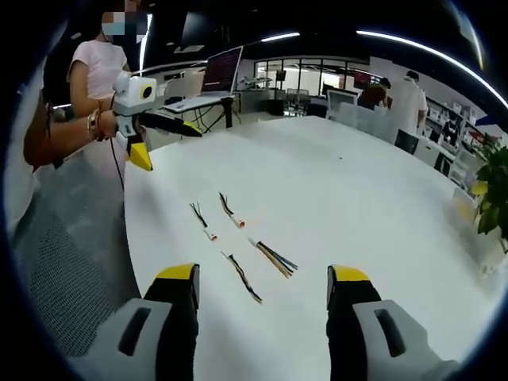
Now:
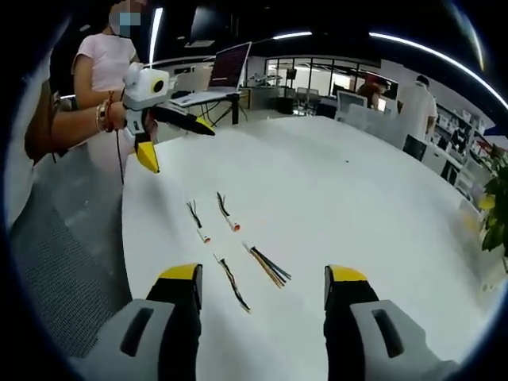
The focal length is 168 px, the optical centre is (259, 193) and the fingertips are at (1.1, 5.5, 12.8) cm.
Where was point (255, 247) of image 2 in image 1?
[262, 242]
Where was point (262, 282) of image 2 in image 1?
[270, 274]
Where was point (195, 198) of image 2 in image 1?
[198, 200]
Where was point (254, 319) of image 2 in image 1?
[264, 310]
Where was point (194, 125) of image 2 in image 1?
[183, 129]
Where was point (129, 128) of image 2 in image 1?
[121, 132]
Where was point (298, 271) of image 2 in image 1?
[303, 263]
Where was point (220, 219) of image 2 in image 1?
[224, 218]
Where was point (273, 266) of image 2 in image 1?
[280, 258]
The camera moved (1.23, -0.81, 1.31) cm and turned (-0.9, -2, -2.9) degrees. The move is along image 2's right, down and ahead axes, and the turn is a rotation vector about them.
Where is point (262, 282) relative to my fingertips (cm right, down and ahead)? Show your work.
Match in image 1: (270, 274)
Lens distortion: small
Without the rotation = (270, 274) rotated by (0.9, 2, 2.9) degrees = (272, 272)
Parallax in x = 272 - 262 = 10 px
Pixels from centre = 272 - 259 = 13 px
Depth = (focal length · move right - pixels from centre · move ahead) / parallax = (168 · 1.23 - 13 · 1.31) / 10 = (206.64 - 17.03) / 10 = 189.61 / 10 = 19.0 cm
Right of the camera ≈ 0.4 cm
Down from the camera ≈ 11.3 cm
From the fingertips = (right, down, depth) - fingertips = (0.4, 11.3, 19.0) - (1.1, 5.5, 12.8) = (-0.7, 5.8, 6.2) cm
Between the fingers? no
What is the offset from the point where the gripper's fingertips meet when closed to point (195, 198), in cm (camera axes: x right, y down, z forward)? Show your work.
Match in image 1: (198, 200)
Lens distortion: small
Without the rotation = (198, 200) rotated by (0.9, 2, 2.9) degrees = (204, 194)
Parallax in x = 204 - 195 = 9 px, too small to triangulate
Depth by eye ≈ 30.5 cm
Right of the camera ≈ -12.1 cm
Down from the camera ≈ 1.1 cm
From the fingertips = (right, down, depth) - fingertips = (-12.1, 1.1, 30.5) - (1.1, 5.5, 12.8) = (-13.2, -4.4, 17.7) cm
Between the fingers? no
